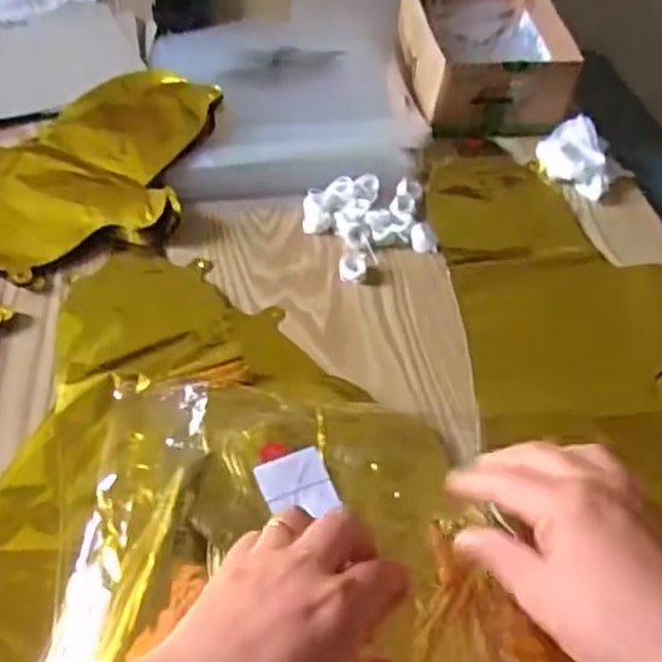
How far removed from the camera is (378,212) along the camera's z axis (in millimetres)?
565

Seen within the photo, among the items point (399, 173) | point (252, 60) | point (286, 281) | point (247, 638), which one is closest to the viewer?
point (247, 638)

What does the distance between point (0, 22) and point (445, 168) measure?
49.5cm

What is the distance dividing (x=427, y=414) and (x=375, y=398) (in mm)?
34

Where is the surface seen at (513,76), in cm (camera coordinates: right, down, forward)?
(15.7, -22.0, 62.8)

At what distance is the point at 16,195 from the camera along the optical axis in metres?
0.545

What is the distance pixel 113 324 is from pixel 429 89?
36.5cm

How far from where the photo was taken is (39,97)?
663 mm

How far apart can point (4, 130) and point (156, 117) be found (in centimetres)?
14.5

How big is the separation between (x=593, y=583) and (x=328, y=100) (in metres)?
0.497

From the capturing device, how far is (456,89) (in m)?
0.628

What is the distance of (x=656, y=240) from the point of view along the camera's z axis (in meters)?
0.585

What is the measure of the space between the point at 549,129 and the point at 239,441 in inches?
16.96

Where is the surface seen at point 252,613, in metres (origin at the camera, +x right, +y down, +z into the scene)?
(-0.031, 0.110, 0.267)

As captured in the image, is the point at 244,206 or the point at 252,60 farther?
the point at 252,60

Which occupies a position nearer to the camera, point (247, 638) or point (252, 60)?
point (247, 638)

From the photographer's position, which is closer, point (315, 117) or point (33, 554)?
point (33, 554)

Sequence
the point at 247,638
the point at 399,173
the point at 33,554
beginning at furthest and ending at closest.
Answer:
the point at 399,173, the point at 33,554, the point at 247,638

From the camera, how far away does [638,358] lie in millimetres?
503

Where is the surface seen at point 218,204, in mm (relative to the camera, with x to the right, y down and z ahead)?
(-90, -101, 561)

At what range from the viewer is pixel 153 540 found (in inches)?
14.29

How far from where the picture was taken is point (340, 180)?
588mm

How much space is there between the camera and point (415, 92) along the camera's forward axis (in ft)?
2.231
